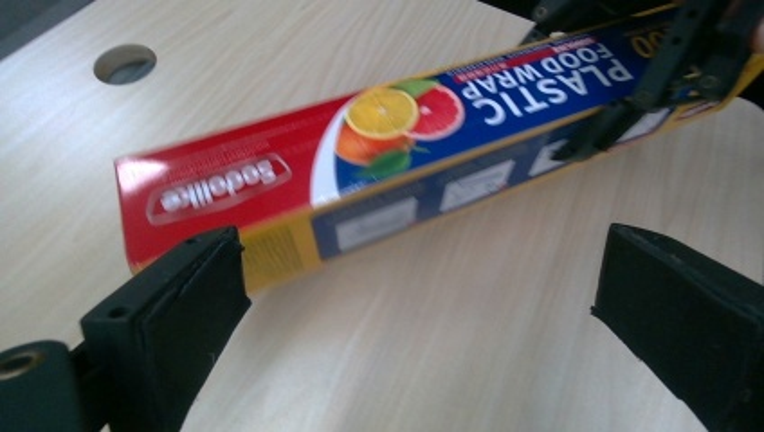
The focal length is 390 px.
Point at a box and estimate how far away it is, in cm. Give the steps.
Position in the image: (330, 175)
Edges: (125, 241), (597, 109)
Size in pixels = sqrt((597 - 125)^2 + (241 - 109)^2) = 490 px
Actual size: about 20.5 cm
Distance = focal length * actual size / size in pixels = 390 * 20.5 / 490 = 16.3 cm
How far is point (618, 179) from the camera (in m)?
0.302
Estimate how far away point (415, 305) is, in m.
0.248
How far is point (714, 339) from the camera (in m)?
0.064
